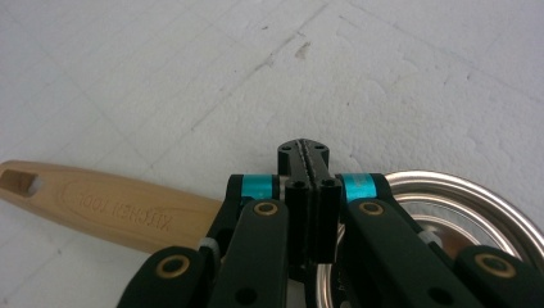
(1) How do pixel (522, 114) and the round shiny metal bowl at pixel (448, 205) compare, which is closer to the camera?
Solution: round shiny metal bowl at pixel (448, 205)
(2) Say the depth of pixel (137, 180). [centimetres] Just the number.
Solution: 11.1
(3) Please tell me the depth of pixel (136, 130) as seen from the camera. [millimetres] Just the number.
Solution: 127
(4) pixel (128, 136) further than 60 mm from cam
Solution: yes
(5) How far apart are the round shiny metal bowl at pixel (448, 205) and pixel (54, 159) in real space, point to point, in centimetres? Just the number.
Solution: 16.0
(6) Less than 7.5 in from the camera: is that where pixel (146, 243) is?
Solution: yes
